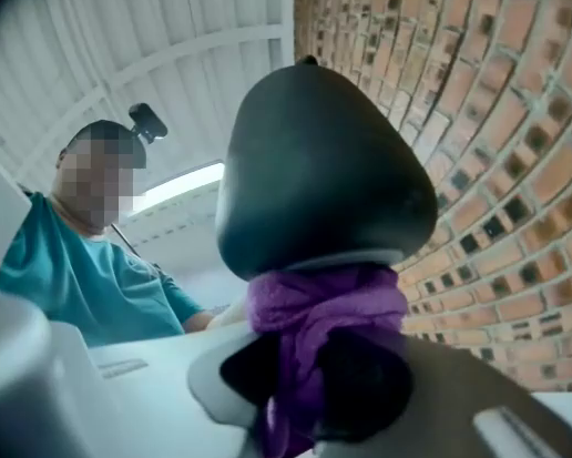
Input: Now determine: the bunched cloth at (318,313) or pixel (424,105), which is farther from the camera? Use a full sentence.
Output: Of the bunched cloth at (318,313) and pixel (424,105), the one sitting further away is pixel (424,105).
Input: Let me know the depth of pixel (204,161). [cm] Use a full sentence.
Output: From the look of it, pixel (204,161) is 171.6 cm from the camera.
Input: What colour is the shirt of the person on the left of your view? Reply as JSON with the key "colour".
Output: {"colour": "teal"}
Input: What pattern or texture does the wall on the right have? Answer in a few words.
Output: Brickwork with some darker bricks
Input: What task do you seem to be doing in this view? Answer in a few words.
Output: Gripping or moving a cloth
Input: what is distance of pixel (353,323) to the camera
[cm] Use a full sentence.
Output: The image puts pixel (353,323) at a depth of 7.5 cm.
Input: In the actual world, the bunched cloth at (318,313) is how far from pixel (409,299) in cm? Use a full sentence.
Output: The distance from the bunched cloth at (318,313) to pixel (409,299) is 64.4 cm.
